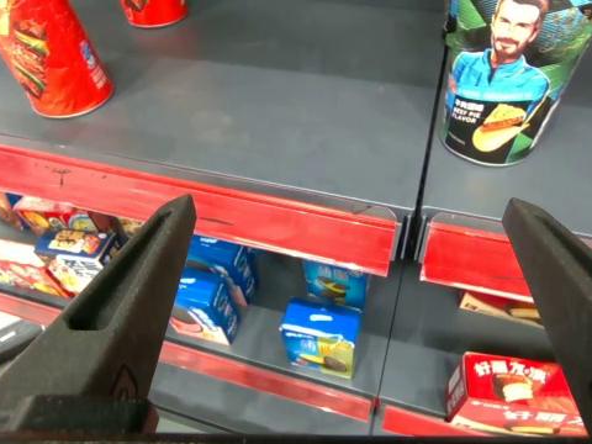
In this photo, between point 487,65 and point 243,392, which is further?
point 243,392

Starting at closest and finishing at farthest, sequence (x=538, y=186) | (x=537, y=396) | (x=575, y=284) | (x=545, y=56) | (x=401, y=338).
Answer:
(x=575, y=284) → (x=545, y=56) → (x=538, y=186) → (x=537, y=396) → (x=401, y=338)

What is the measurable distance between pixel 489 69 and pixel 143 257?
0.728 feet

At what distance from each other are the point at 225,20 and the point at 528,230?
42.5 centimetres

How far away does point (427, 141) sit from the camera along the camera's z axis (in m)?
0.296

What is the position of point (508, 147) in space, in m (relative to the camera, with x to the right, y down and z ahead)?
(0.142, -0.050, 0.259)

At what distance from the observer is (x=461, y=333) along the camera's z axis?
622 millimetres

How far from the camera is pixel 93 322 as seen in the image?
0.083 metres

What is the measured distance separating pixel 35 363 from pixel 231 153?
0.247 metres

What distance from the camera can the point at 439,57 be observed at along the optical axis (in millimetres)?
365

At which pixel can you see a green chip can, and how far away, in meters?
[511,74], 0.224 meters

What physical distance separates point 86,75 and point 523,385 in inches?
21.86

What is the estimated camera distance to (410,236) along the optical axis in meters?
0.265

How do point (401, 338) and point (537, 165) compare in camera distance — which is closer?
point (537, 165)

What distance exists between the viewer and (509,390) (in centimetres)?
46.2

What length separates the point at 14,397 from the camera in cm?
6.4

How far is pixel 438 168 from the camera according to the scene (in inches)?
10.87

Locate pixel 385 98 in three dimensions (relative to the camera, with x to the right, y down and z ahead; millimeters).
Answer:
(75, -104, 332)
